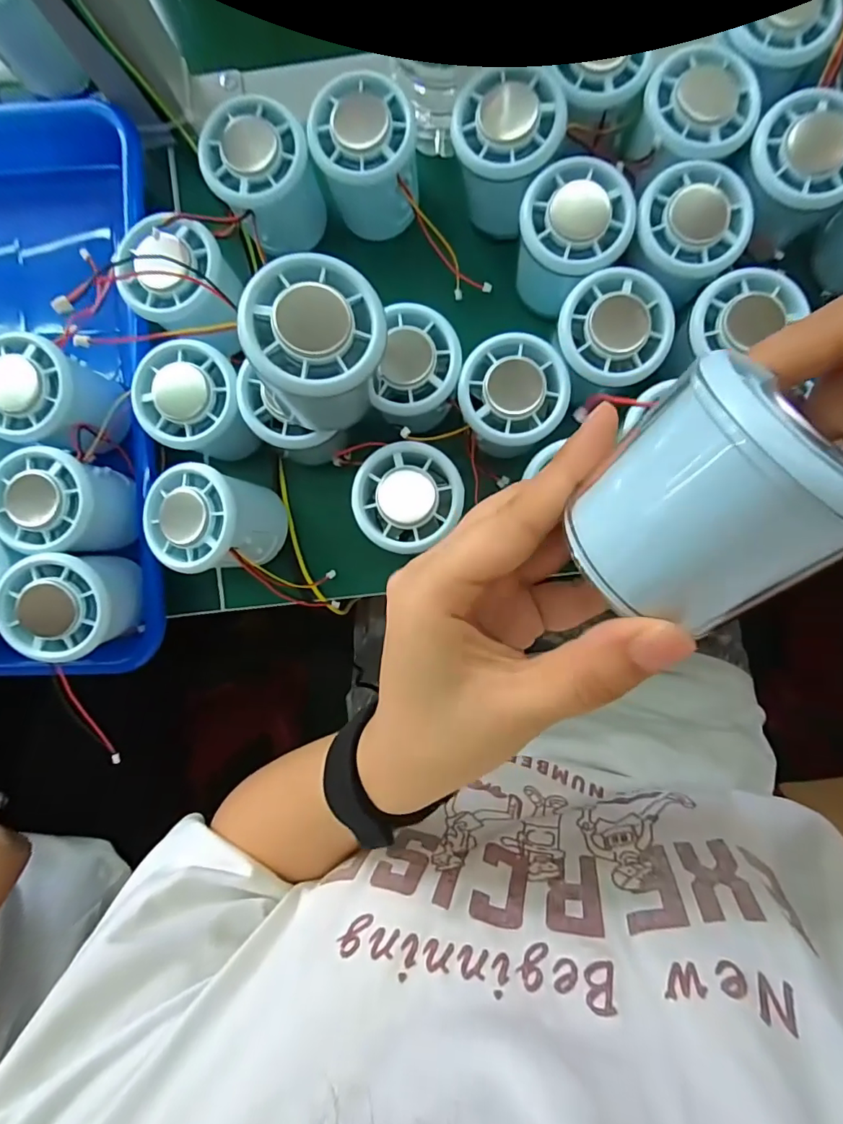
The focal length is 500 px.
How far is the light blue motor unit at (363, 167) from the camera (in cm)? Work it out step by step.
Edge pixels: (361, 70), (368, 241)
Actual size ≈ 9.7 cm
Apparent size = √((368 - 361)² + (241 - 70)²) = 171 px
Depth = focal length × actual size / apparent size = 500 × 9.7 / 171 = 28.4 cm
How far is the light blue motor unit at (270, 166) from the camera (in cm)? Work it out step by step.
Edge pixels: (236, 96), (284, 254)
Actual size ≈ 9.4 cm
Apparent size = √((284 - 236)² + (254 - 96)²) = 165 px
Depth = focal length × actual size / apparent size = 500 × 9.4 / 165 = 28.5 cm
